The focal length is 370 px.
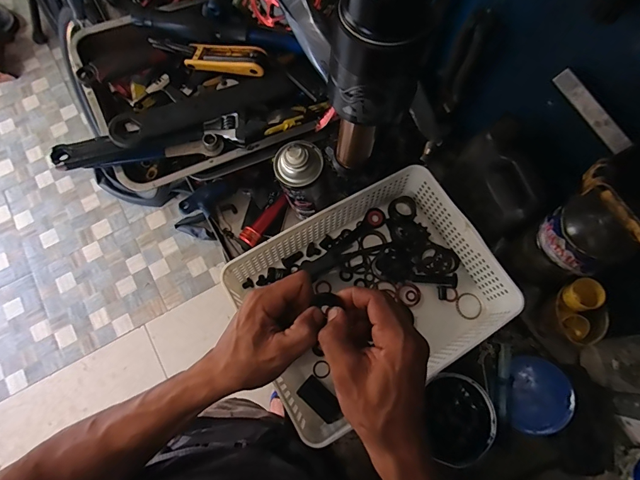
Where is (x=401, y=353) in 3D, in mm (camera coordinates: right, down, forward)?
(62, 86, 282)

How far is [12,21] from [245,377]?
251.5 centimetres

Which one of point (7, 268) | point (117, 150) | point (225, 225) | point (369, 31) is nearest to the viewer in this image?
point (369, 31)

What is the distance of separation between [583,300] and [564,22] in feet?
1.089

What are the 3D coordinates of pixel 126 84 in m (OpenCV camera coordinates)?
(-0.309, -0.249, 0.597)

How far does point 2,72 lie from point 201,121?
6.275 feet

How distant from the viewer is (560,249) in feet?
1.282

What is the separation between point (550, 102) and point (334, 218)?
0.995ft

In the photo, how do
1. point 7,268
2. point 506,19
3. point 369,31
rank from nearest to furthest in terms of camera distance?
point 369,31
point 506,19
point 7,268

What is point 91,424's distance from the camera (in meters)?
0.349

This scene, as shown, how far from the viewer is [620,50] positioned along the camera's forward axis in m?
0.329

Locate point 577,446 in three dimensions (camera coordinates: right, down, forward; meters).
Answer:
(0.351, 0.280, 0.502)

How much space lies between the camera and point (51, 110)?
176.9cm

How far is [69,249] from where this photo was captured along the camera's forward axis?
153.6 cm

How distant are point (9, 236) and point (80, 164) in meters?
1.423

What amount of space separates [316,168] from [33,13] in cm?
232.6

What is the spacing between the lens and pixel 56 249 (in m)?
1.544

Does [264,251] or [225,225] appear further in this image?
[225,225]

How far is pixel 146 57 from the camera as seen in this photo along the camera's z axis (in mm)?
590

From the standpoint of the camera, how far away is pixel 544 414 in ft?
1.652

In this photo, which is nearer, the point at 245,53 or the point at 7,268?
the point at 245,53

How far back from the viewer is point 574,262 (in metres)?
0.388

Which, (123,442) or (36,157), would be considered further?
(36,157)
